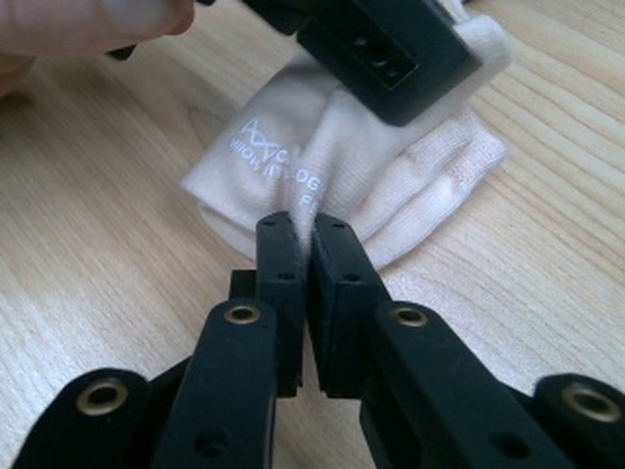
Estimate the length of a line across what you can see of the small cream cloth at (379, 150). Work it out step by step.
Physical size ≈ 5.6 cm
Edges: (291, 62), (446, 217)
Apparent size = √((446 - 291)² + (217 - 62)²) = 219 px
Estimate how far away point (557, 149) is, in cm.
13.1
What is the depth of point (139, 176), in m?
0.128
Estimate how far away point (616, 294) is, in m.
0.110
